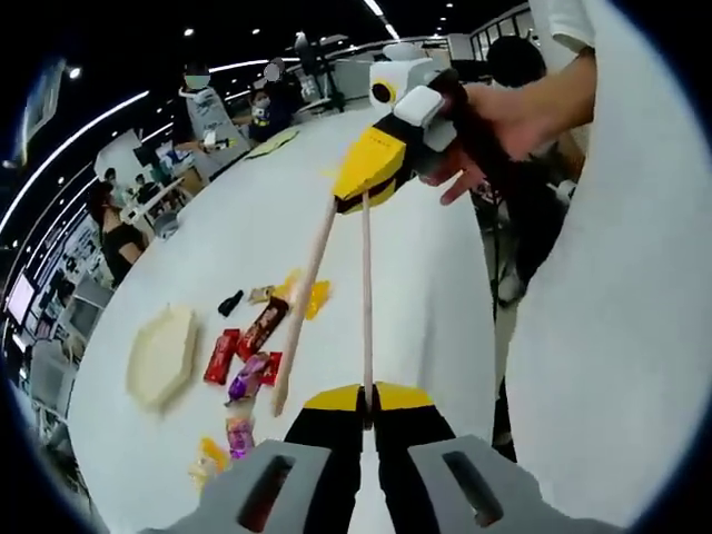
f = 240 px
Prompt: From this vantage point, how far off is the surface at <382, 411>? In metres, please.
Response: 0.079

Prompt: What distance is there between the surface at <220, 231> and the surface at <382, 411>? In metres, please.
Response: 0.596

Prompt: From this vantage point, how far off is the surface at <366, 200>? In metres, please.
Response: 0.128

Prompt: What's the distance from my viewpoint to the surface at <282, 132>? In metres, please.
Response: 1.391

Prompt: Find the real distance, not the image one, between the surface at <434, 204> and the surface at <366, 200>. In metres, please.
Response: 0.291

